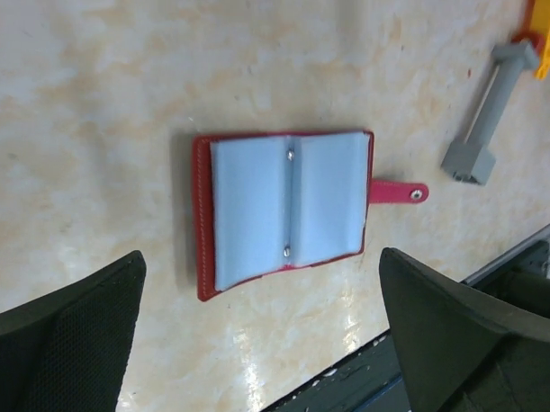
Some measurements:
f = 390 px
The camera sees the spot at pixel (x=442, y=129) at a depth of thirty-seven centimetres.
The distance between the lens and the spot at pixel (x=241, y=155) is twenty-five centimetres.
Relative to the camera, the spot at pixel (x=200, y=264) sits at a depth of twenty-five centimetres.
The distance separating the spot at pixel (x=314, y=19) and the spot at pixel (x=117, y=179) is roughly seventeen centimetres.
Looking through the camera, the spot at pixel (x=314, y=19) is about twenty-seven centimetres away.
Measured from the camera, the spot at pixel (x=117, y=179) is twenty-two centimetres away.
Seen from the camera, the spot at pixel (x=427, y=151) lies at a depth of thirty-six centimetres.
